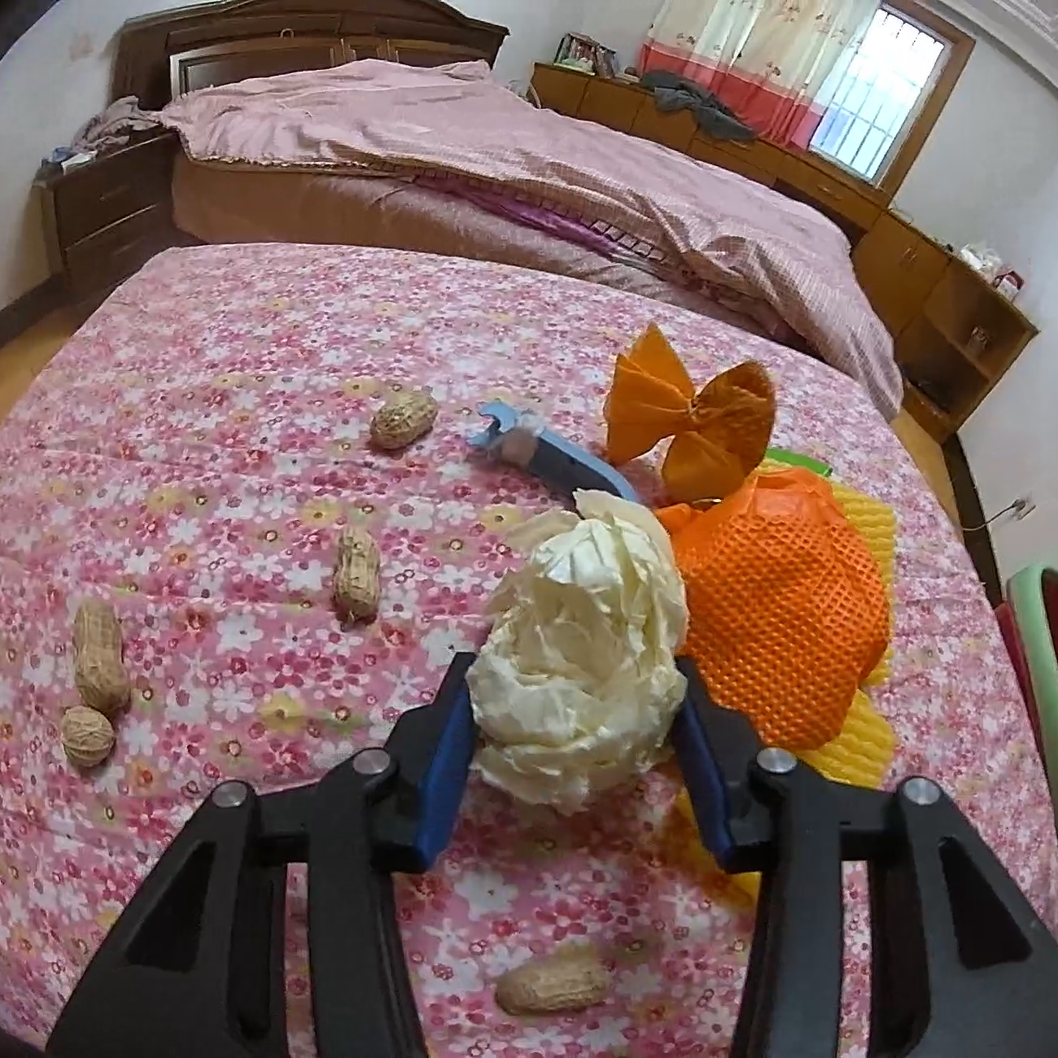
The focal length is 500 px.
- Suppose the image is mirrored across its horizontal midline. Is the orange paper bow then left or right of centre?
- right
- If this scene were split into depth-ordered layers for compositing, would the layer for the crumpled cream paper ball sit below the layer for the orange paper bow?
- no
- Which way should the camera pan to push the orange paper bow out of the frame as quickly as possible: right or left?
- left
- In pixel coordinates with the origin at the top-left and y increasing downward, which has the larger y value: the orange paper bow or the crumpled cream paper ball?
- the crumpled cream paper ball
